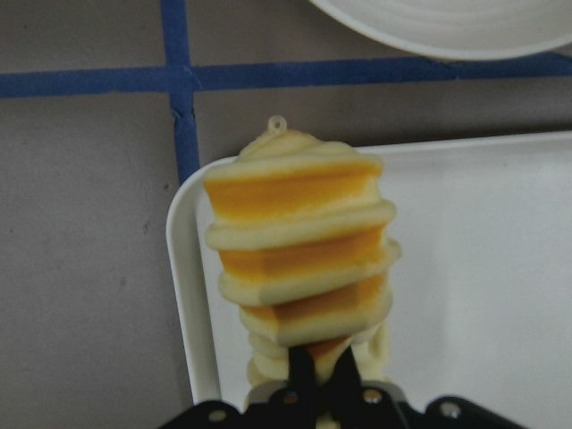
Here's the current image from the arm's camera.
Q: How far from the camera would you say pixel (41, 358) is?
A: 8.4 inches
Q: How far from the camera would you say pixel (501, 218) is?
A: 7.5 inches
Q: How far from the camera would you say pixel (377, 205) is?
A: 5.2 inches
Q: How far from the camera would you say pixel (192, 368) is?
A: 7.9 inches
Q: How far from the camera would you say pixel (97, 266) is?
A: 7.9 inches
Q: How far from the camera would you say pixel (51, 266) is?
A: 7.9 inches
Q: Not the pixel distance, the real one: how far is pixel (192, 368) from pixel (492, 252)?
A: 6.0 inches
